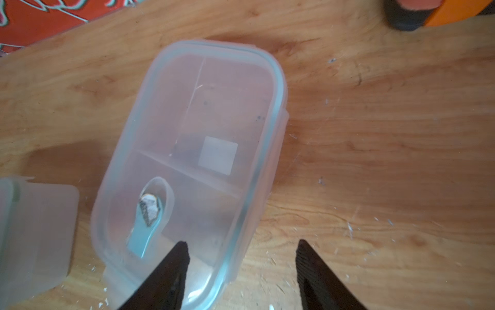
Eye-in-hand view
What is the position of the white sticker relative to the gripper's fingertip point, as x, y, z in cm with camera axes x right, y up, z forward?
=> (-2.9, 4.6, 11.0)
